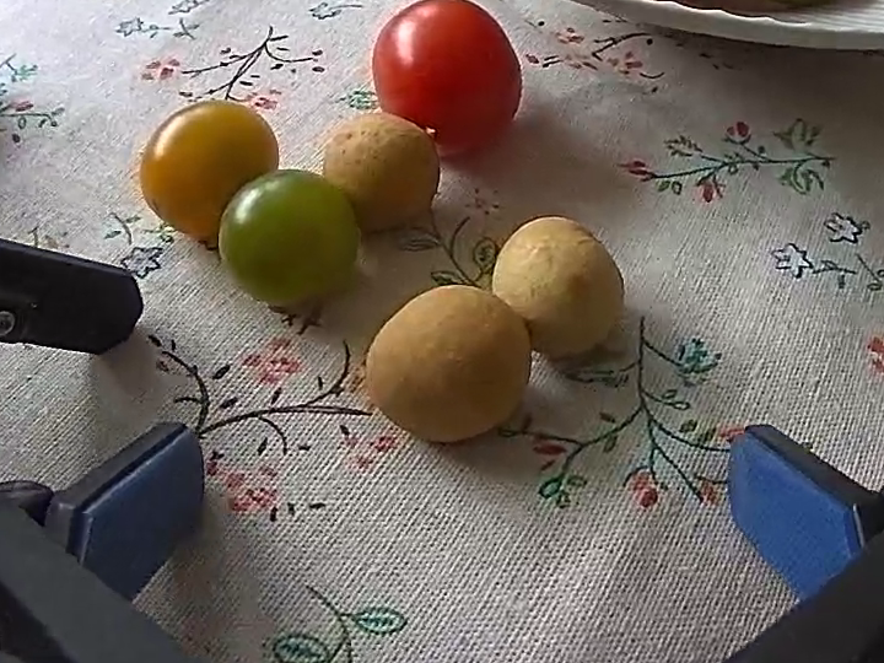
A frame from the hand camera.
Which side of the red tomato located at (446,66) is the green tomato located at (289,238) on in the image, left or right? Format: JSON -> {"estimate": "left"}
Express, in the camera's frame, the shift needed to bring the green tomato located at (289,238) to the location of the tan rough-skinned round fruit located at (453,360): left/right, up/down, forward/back. (Unit: inches) Count right and down and forward as positive. Format: JSON -> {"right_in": 1.2, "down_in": 0.7, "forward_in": -0.9}
Would the green tomato located at (289,238) turn out narrow enough for fingers spreading to 0.6 inches? Format: JSON -> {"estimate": false}
The green tomato located at (289,238) won't move. To reach it, does the red tomato located at (446,66) go up or down in the image? Format: JSON -> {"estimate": "down"}
Is the tan rough-skinned round fruit located at (453,360) too wide for a parallel gripper with a 2.5 inches stroke? Format: JSON -> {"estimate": false}
